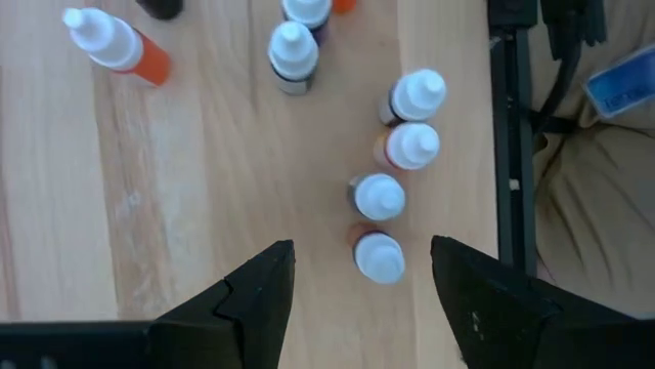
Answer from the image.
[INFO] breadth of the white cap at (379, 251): 2 cm
